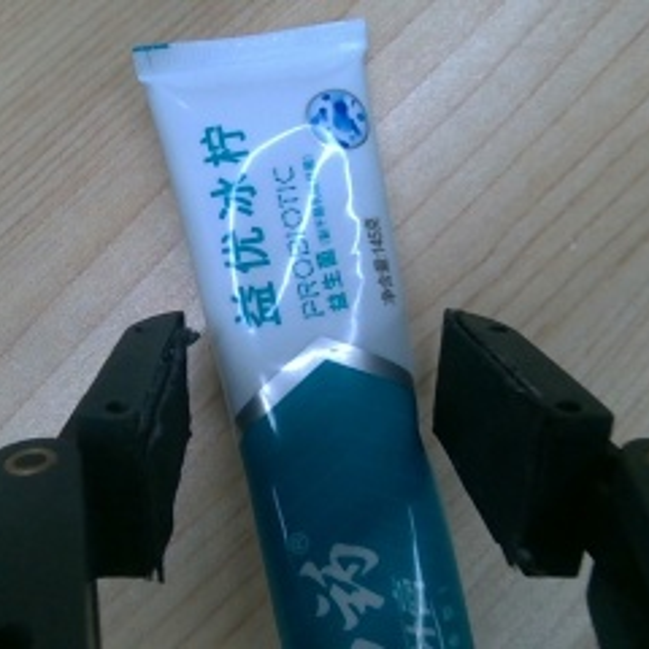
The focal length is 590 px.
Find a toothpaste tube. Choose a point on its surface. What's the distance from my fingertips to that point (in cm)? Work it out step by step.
Where the fingertips would meet: at (305, 358), depth ~ 11.2 cm
Toothpaste tube: at (258, 98), depth ~ 11.0 cm
Forward = object depth - fingertip depth = 11.0 - 11.2 = -0.2 cm
Right of the fingertips ~ -0.9 cm
Down from the fingertips ~ -4.9 cm
Straight-line distance = sqrt(forward**2 + right**2 + down**2) = sqrt((-0.2)**2 + (-0.9)**2 + (-4.9)**2) = 5.0 cm
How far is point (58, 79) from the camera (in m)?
0.13
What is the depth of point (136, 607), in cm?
11.9
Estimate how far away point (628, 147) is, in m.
0.12
